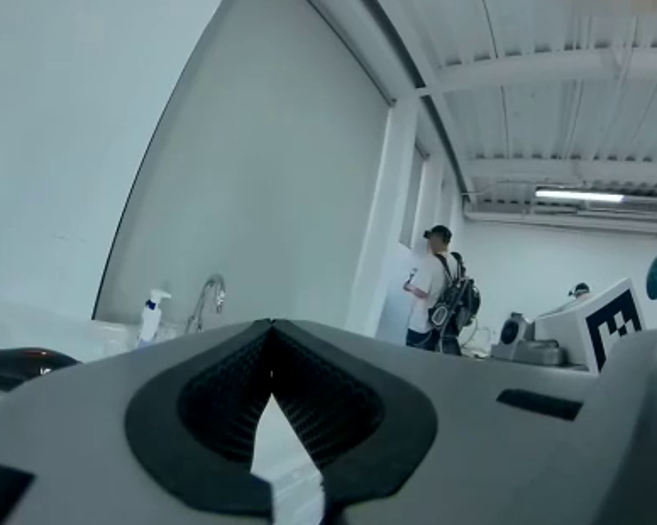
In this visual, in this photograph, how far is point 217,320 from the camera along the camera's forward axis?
98.1 centimetres

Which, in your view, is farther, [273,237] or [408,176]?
[408,176]

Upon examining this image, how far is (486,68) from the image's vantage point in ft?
5.213

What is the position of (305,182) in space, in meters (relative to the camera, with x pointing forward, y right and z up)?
(1.242, -0.106, 0.400)

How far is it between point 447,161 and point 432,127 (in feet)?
2.625

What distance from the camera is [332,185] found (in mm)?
1438

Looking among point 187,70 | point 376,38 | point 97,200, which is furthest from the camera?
point 376,38

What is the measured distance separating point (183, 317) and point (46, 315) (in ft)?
1.598

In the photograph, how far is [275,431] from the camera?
0.695 meters

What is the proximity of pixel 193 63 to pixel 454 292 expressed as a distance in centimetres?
219.9

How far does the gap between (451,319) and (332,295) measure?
102.4 centimetres

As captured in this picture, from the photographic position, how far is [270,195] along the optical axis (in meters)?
1.069

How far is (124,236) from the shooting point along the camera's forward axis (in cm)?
62.6

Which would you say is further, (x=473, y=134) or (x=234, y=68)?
(x=473, y=134)

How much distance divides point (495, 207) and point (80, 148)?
5.167 m

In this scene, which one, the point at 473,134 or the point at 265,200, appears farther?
the point at 473,134

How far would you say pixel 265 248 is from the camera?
111.6 centimetres

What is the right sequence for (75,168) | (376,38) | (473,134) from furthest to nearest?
1. (473,134)
2. (376,38)
3. (75,168)

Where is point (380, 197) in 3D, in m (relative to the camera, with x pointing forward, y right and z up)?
(1.902, 0.396, 0.473)

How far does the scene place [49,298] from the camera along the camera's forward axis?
0.396 meters

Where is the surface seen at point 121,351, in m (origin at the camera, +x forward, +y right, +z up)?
(0.515, -0.494, -0.253)

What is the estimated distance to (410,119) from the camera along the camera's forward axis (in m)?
1.897

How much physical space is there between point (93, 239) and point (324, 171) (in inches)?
45.09
